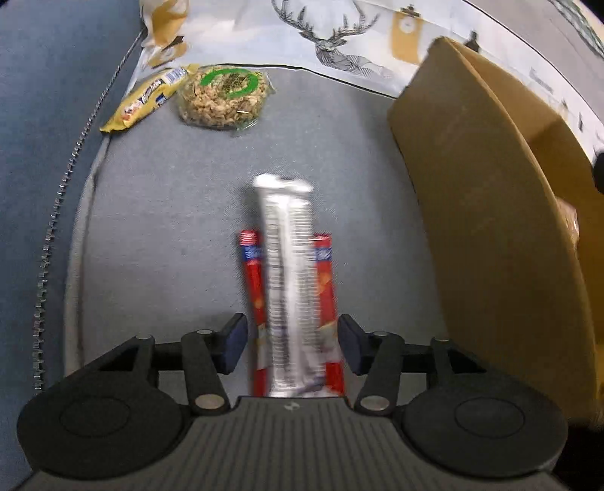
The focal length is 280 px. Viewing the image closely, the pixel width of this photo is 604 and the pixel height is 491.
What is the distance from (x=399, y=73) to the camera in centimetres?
35.6

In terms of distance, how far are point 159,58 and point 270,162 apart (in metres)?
0.241

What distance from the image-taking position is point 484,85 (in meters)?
0.151

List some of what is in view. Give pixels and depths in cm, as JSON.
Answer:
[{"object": "grey sofa cover", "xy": [170, 212], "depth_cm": 19.4}]

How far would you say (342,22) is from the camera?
34.6cm

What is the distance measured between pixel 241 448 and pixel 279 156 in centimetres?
22.3

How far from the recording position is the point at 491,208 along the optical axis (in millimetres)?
164

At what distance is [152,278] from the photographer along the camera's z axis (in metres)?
0.172

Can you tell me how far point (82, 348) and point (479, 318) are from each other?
0.283 m

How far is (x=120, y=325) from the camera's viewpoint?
6.06 inches

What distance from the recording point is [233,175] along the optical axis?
216mm

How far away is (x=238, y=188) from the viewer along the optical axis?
0.212m

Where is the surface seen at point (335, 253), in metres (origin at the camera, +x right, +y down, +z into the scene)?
(0.031, 0.000, 0.206)

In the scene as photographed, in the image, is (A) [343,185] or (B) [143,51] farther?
(B) [143,51]

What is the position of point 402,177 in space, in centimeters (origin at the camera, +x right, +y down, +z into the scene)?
(10.8, -7.5, 25.8)

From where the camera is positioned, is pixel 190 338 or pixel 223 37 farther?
pixel 223 37

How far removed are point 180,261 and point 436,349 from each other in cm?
16.1

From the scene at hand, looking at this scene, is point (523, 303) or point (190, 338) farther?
point (523, 303)
